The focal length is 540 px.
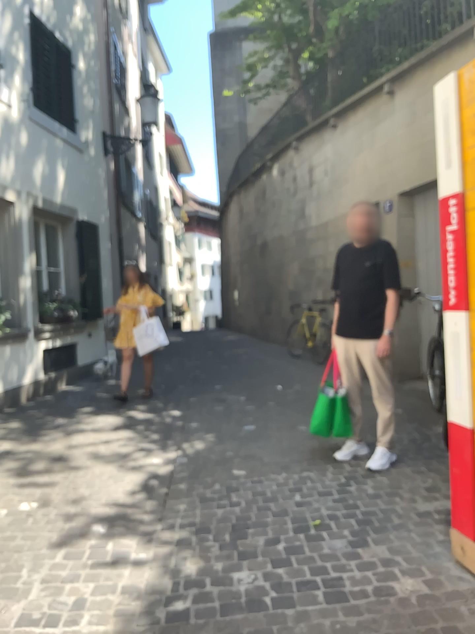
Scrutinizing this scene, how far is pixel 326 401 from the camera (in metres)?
4.14

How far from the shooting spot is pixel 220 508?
3221 millimetres

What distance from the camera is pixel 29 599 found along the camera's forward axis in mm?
2318

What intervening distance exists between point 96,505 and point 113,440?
4.87ft

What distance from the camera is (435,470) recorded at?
11.8 feet

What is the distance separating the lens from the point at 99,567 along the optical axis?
2.60m

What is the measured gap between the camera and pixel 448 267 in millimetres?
2316

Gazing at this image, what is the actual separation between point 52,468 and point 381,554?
259 cm

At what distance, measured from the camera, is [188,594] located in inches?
92.0

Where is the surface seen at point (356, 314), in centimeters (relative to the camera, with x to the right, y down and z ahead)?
(82, 0, 375)

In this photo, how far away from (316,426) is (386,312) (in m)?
1.02

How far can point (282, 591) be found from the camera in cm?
231

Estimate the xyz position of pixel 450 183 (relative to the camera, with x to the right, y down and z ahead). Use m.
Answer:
(0.89, -0.56, 2.26)

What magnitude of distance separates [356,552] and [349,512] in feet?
1.44

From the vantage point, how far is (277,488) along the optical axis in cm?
347

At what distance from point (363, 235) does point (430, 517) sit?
1887 millimetres

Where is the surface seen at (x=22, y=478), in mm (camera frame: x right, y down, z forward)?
(-1554, 1169, 3855)
